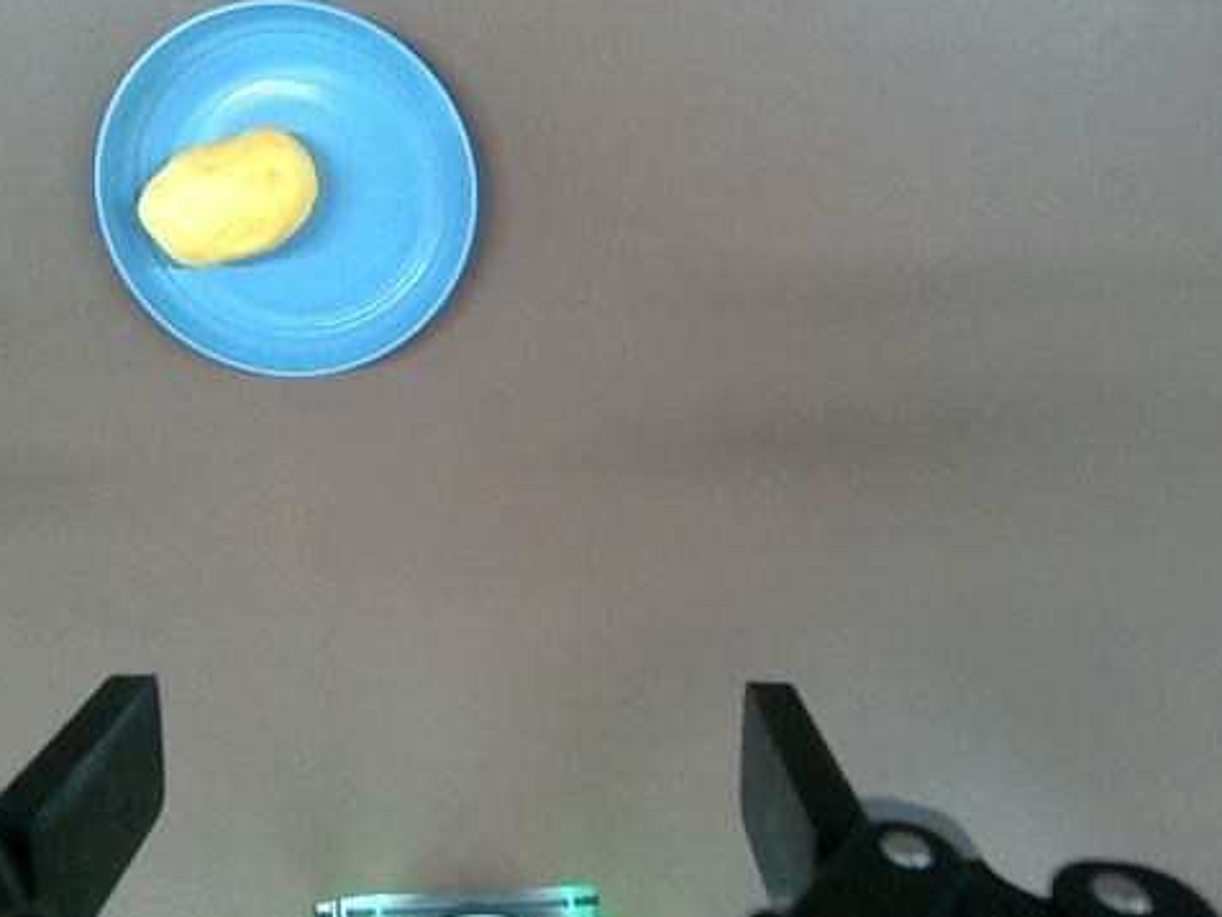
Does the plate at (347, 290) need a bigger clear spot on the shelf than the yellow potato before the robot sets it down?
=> yes
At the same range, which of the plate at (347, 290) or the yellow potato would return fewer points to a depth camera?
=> the yellow potato
